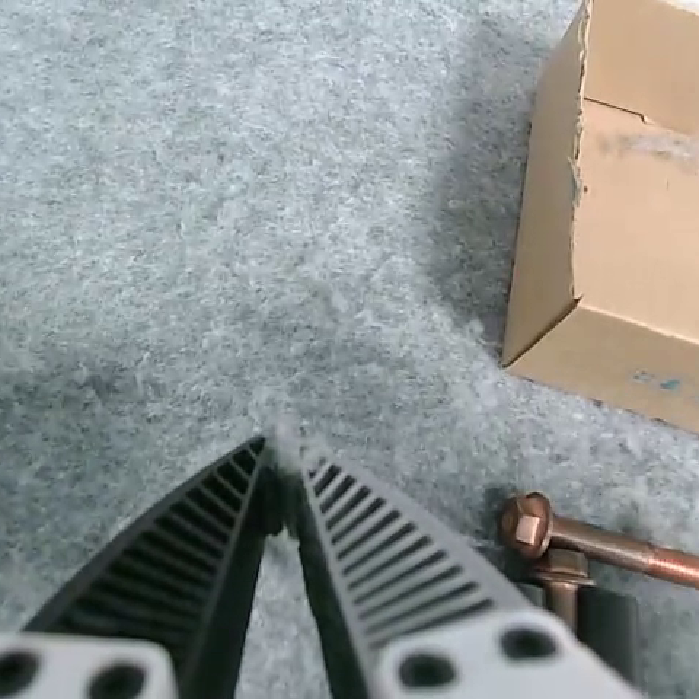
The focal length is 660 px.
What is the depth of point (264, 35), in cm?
28.2
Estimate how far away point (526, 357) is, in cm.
21.7
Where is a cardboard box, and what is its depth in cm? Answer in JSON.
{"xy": [650, 294], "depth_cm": 25.2}
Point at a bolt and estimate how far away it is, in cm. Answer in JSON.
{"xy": [530, 527], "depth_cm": 19.3}
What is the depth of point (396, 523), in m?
0.10
